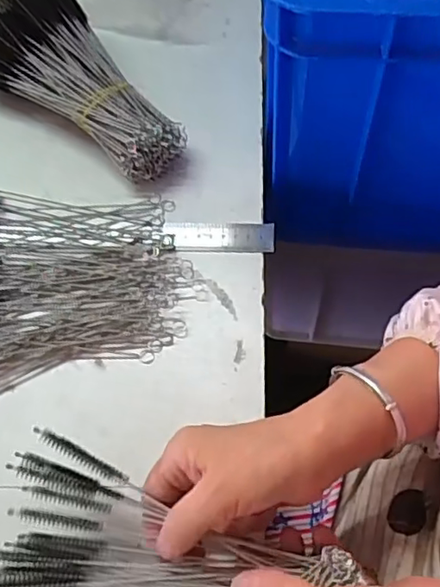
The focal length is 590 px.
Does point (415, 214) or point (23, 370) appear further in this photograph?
point (415, 214)

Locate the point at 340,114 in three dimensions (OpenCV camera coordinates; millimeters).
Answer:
(86, -126, 435)

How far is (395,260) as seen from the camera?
58.3 centimetres

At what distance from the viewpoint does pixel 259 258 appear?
465mm

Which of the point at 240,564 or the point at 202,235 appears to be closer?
the point at 240,564

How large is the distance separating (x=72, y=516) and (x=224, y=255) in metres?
0.225

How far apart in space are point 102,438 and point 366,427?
18.9 cm

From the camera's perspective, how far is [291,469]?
30.0 cm

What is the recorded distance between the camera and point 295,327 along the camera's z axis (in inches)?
30.40

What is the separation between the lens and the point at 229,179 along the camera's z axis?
0.502m

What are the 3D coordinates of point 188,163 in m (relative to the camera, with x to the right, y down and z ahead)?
(-0.026, -0.108, 0.510)

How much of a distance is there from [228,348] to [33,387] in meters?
0.142

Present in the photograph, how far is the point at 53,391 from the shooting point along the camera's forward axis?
422mm

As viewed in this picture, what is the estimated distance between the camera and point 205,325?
0.439m

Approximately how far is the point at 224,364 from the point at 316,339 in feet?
1.225

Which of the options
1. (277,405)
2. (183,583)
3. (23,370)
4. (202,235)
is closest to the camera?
(183,583)

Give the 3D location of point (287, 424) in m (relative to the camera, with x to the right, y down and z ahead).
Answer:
(0.036, 0.071, 0.315)

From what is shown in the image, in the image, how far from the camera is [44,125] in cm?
53.7

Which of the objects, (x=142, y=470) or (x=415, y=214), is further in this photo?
(x=415, y=214)

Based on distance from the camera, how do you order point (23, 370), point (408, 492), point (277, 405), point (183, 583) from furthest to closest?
point (277, 405), point (23, 370), point (408, 492), point (183, 583)

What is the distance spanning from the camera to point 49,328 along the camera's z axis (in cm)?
43.1

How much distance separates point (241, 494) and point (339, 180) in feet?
0.938

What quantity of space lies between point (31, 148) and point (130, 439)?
27.4cm
